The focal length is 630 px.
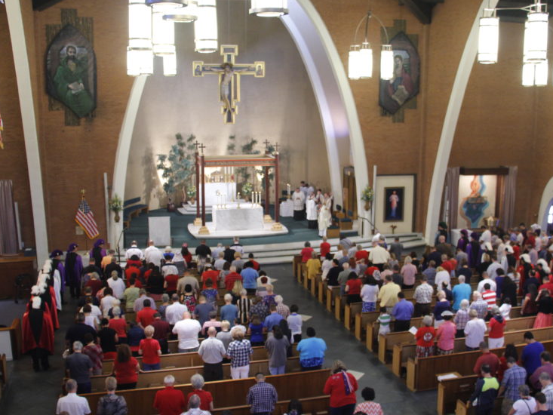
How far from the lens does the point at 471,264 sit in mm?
15135

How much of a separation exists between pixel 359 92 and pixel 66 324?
35.1 ft

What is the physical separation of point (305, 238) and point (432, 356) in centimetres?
1010

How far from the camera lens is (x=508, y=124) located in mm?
20184

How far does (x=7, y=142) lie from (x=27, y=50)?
3169 mm

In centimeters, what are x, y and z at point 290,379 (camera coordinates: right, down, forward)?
(18, 227, 827)

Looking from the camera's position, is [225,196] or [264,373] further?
[225,196]

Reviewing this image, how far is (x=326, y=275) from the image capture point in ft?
43.1

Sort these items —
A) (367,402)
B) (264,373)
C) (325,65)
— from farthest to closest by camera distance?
1. (325,65)
2. (264,373)
3. (367,402)

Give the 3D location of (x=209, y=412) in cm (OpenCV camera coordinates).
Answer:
(-73, 223, 682)

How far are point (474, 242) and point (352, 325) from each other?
4834 mm

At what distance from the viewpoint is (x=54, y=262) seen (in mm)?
12718

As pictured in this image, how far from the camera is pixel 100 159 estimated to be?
1693 centimetres

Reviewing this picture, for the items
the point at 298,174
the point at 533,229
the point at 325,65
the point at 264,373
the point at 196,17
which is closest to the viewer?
the point at 196,17

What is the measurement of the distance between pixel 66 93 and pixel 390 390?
37.6ft

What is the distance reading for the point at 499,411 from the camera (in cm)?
825

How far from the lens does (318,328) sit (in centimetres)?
1207

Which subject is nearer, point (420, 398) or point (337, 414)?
point (337, 414)

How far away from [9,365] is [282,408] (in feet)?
17.6

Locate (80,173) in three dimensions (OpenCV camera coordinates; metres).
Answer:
(-5.21, -0.89, 16.88)

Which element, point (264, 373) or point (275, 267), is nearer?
point (264, 373)

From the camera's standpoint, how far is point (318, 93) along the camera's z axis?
2197 centimetres

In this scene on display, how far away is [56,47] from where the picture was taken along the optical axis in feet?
52.9
